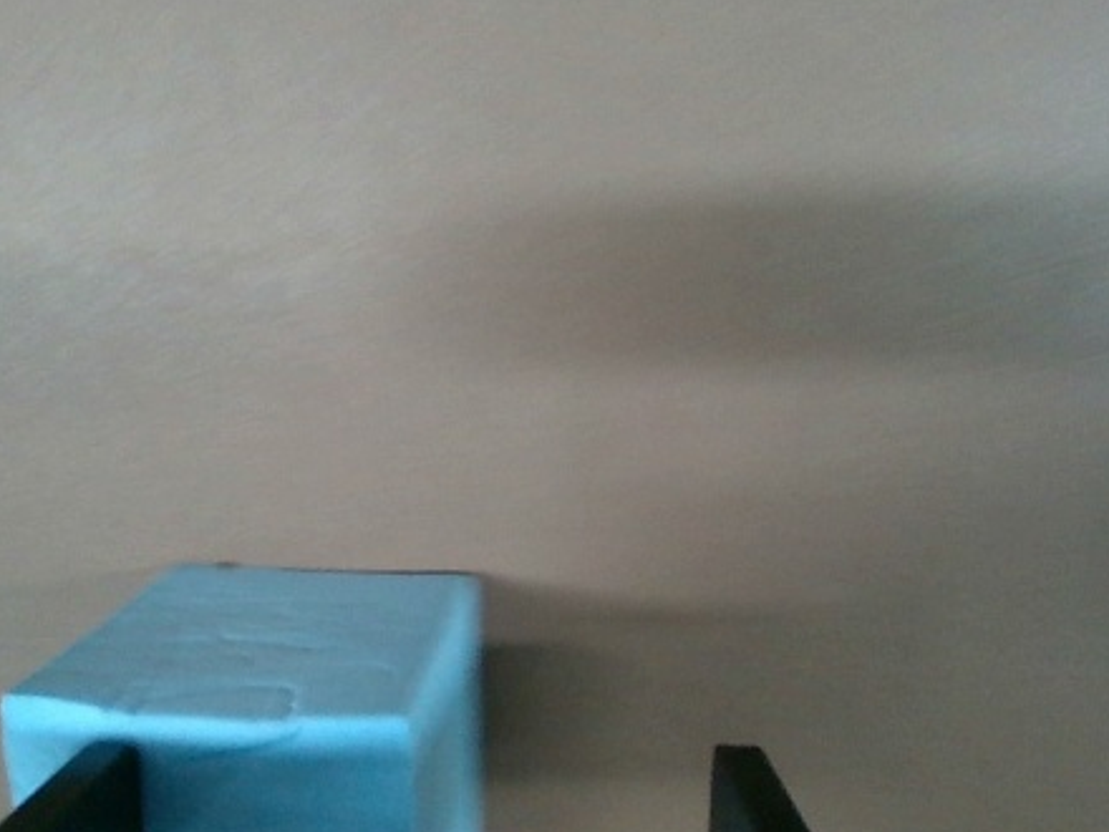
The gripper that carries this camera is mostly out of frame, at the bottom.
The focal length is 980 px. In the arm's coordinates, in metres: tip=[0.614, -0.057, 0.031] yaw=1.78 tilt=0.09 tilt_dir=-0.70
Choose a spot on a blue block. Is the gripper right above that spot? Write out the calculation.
Blue block: pixel (281, 792)
Going straight down, the gripper lands at: (425, 803)
Offset right in the picture ≈ -0.016 m
Offset up in the picture ≈ 0.015 m
Picture right, in the arm's axes = (cos(yaw), sin(yaw)) = (cos(1.78), sin(1.78)) = (-0.208, 0.978)
Picture up, in the arm's axes = (-sin(yaw), cos(yaw)) = (-0.978, -0.208)
Move = offset right * picture right + offset up * picture up = -0.016 * (-0.208, 0.978) + 0.015 * (-0.978, -0.208) = (-0.011, -0.019) m
New position = tip + move = (0.614, -0.057) + (-0.011, -0.019) = (0.603, -0.076) m
Length of the move = sqrt((-0.011)^2 + (-0.019)^2) = 0.022 m
Lined up (within 0.02 m)? 0.022 >= 0.02, so no
